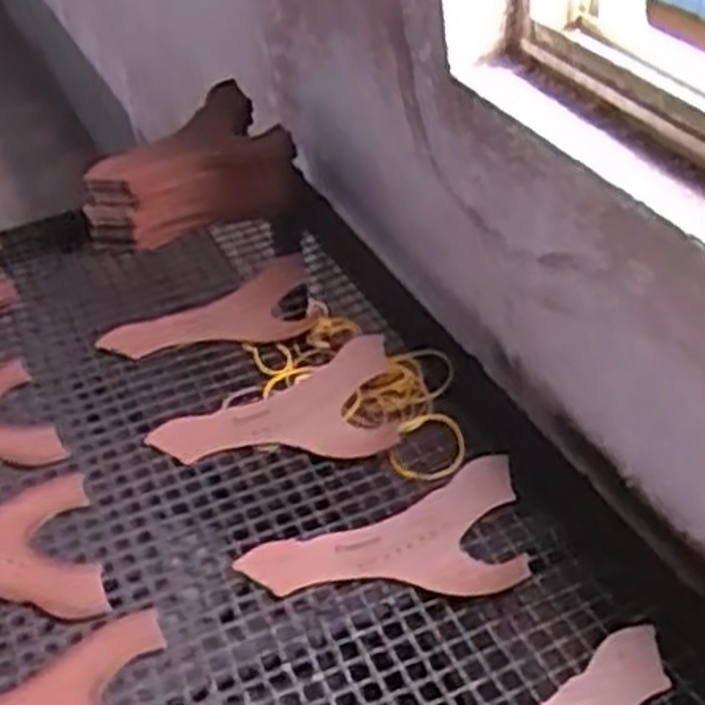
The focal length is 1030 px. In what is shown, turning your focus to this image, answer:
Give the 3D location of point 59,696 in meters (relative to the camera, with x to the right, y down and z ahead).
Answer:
(-0.194, 0.228, 0.692)

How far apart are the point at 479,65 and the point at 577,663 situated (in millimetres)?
479

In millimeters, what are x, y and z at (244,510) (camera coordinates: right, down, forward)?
(-86, 126, 828)

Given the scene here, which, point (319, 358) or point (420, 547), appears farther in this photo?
point (319, 358)

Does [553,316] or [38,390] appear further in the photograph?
[38,390]

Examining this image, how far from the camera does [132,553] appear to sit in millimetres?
795

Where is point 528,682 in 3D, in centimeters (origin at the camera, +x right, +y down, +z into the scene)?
(11.8, 22.1, 69.0)

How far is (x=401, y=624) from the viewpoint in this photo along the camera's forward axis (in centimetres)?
72.9

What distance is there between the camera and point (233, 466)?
2.834 feet

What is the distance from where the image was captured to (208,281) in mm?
1083

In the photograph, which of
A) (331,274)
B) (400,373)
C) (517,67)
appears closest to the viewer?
(517,67)

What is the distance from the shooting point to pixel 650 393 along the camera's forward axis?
751 mm

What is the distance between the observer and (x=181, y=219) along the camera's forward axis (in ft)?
3.668

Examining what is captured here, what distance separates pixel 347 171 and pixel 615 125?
47.3 cm

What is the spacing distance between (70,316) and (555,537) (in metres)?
0.524

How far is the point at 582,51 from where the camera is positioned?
2.623 ft

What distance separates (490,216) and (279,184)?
1.040ft

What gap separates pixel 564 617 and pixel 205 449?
1.078 feet

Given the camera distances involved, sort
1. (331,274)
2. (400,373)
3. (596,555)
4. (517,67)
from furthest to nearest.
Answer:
(331,274) → (400,373) → (517,67) → (596,555)

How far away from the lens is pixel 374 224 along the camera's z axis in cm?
112.9

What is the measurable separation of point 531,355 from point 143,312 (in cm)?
39.0

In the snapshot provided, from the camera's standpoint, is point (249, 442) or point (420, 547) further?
point (249, 442)

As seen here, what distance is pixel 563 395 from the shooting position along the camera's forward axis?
2.825 feet
